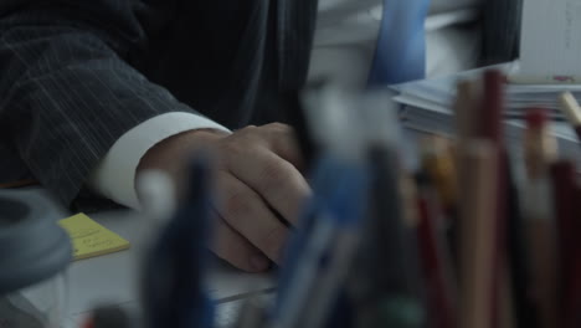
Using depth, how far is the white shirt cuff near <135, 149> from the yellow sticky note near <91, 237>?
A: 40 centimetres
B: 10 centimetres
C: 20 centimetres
B
